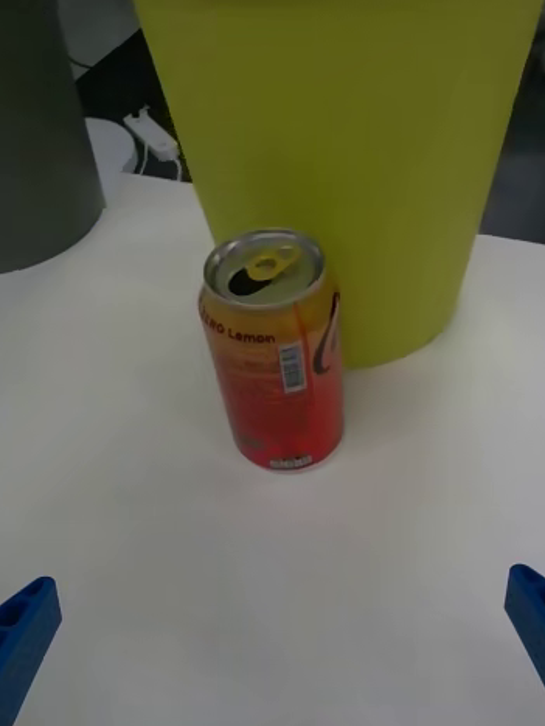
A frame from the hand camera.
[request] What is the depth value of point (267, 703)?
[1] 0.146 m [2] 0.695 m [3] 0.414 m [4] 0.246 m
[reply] 4
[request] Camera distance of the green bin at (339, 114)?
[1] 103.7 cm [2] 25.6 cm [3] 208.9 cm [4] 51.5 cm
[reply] 2
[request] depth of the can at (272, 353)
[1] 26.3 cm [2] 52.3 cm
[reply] 1
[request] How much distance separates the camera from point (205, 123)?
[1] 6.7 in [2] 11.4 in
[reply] 2
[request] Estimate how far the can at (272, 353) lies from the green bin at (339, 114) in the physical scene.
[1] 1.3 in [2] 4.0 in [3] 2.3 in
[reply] 2
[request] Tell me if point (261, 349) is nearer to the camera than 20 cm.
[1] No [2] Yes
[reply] 1
